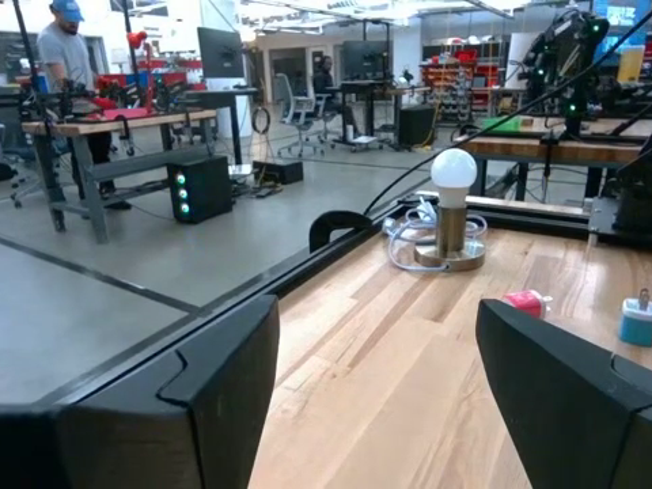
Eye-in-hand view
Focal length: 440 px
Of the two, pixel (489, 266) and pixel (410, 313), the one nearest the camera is pixel (410, 313).
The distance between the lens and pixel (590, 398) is 2.6 in.
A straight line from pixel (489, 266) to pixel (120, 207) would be 146.8 in long.
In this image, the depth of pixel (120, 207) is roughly 147.5 in.
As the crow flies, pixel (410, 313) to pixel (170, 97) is 117.5 in.
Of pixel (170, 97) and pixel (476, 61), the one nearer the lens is pixel (170, 97).
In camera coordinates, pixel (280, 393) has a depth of 14.6 in.
